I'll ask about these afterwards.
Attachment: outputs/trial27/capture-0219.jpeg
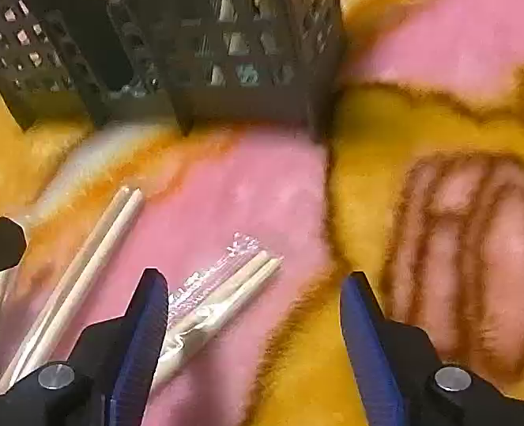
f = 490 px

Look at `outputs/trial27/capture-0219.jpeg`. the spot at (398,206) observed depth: 152 millimeters
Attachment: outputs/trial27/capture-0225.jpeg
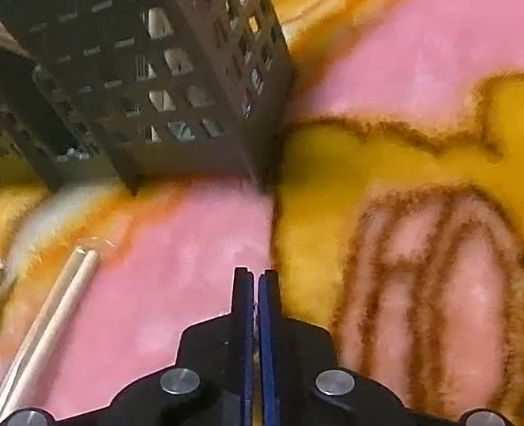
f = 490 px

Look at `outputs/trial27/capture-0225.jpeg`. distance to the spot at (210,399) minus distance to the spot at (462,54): -90 millimeters
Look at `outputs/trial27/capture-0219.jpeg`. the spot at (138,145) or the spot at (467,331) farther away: The spot at (138,145)
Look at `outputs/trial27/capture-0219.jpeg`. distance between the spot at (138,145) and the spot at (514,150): 151 millimeters
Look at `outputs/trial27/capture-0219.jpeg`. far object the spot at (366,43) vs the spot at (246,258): The spot at (366,43)
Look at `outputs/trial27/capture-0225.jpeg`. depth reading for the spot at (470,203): 136 millimeters
